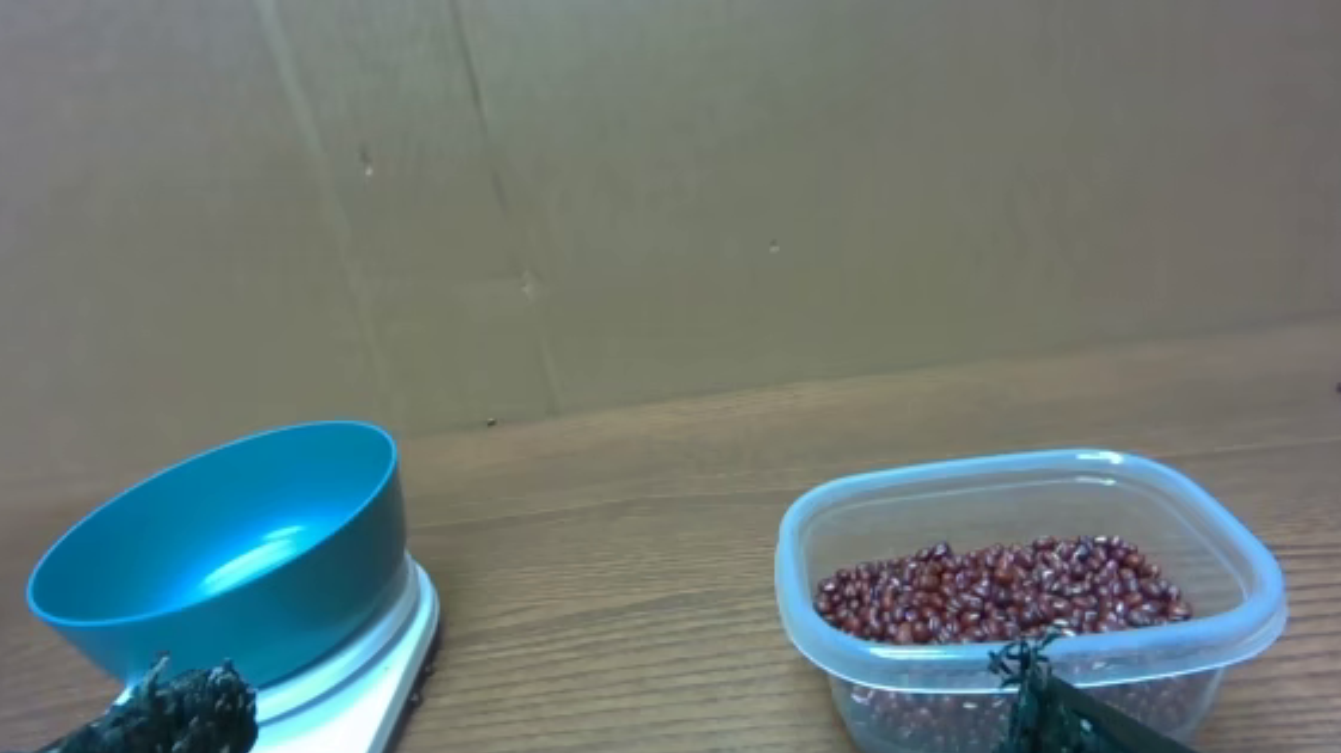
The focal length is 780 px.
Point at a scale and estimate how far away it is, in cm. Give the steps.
Position in the image: (335, 708)
Opposite edges: (274, 686), (392, 744)
Apparent size = √((392 - 274)² + (744 - 686)²) = 131 px
Physical size ≈ 5.8 cm
Distance from the camera = focal length × physical size / apparent size = 780 × 5.8 / 131 = 34.5 cm
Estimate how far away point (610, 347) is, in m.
0.621
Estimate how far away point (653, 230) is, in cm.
57.7
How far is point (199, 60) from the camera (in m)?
0.563
